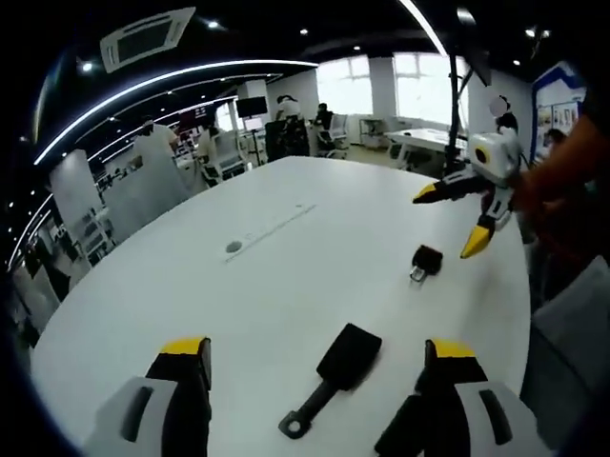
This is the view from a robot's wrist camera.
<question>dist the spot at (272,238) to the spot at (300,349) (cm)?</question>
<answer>around 27 centimetres</answer>
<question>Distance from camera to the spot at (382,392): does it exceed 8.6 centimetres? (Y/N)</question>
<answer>Y</answer>
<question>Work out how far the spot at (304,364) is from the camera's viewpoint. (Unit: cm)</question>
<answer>around 22 centimetres</answer>
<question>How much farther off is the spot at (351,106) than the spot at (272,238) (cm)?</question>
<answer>around 353 centimetres</answer>
